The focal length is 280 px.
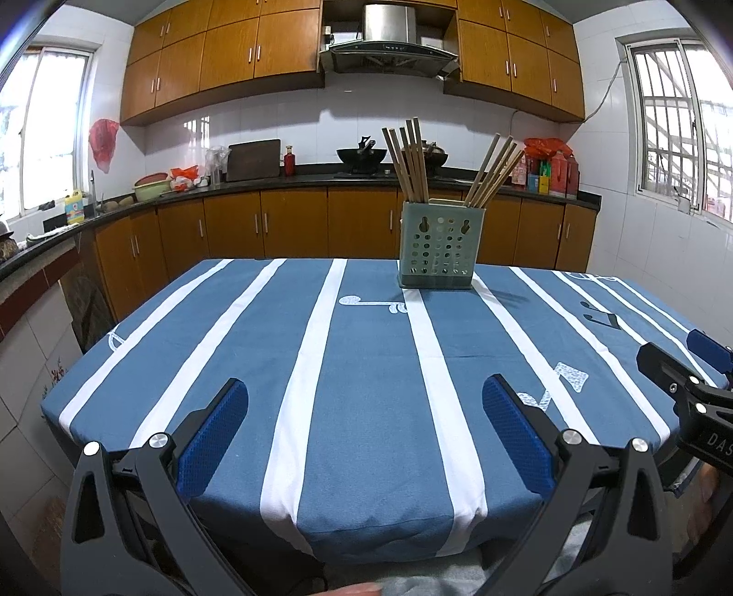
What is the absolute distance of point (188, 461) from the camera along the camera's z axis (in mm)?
61

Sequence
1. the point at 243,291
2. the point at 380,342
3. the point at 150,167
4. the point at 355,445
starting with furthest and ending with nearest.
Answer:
1. the point at 150,167
2. the point at 243,291
3. the point at 380,342
4. the point at 355,445

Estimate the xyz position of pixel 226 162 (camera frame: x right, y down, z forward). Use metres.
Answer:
(-1.050, -1.013, 1.772)

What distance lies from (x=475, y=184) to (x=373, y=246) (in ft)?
4.000

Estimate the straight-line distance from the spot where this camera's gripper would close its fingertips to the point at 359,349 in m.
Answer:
0.187

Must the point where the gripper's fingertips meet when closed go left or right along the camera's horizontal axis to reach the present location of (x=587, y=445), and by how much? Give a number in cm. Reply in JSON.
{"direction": "right", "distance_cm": 6.6}

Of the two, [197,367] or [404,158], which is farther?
[404,158]

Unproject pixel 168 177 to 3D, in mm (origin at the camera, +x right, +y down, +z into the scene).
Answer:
(-1573, -959, 1701)

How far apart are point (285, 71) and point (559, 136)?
2282 millimetres

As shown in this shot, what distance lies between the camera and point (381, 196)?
58.41 inches

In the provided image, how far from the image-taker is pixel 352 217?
152.5 centimetres

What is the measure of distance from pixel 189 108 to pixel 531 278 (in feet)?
8.204

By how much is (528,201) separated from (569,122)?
113.4 centimetres

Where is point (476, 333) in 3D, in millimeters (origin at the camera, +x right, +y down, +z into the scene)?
(144, 47, 348)

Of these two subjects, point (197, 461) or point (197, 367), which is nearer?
point (197, 461)

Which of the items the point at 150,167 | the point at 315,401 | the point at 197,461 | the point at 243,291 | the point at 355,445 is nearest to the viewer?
the point at 197,461

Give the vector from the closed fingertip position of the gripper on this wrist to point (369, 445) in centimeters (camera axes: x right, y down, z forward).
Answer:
(0.3, 8.1, 6.9)

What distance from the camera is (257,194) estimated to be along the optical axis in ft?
4.689

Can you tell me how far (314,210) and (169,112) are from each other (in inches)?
63.34

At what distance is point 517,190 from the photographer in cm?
148.3

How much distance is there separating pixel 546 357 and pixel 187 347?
445 mm

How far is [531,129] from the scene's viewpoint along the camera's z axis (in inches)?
69.96

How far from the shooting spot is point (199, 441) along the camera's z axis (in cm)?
7.0

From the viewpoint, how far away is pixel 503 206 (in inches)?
59.94

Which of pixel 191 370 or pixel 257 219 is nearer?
pixel 191 370

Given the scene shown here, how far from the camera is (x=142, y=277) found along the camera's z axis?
4.321ft

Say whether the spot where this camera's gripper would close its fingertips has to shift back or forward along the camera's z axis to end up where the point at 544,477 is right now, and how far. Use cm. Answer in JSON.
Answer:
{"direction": "back", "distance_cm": 7.4}
